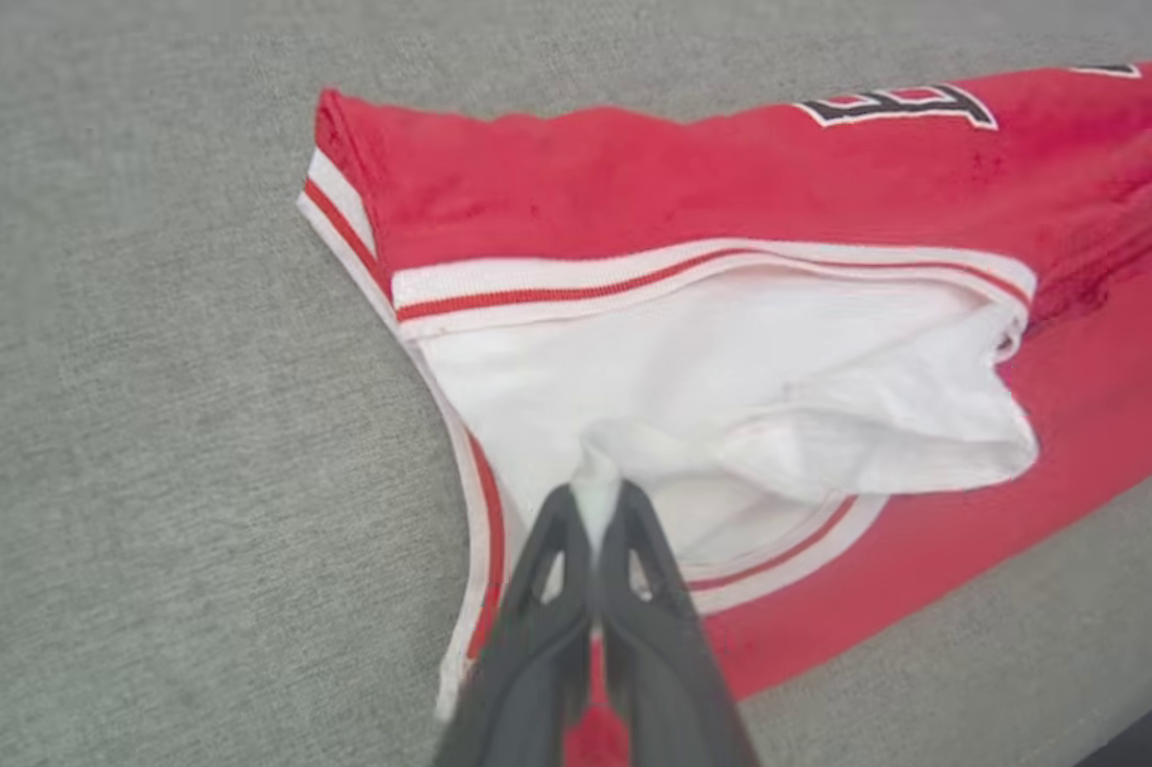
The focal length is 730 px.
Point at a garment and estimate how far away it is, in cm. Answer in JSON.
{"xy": [724, 301], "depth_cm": 19.1}
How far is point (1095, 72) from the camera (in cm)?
26.7
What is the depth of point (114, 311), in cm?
18.8
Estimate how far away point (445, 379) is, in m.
0.18
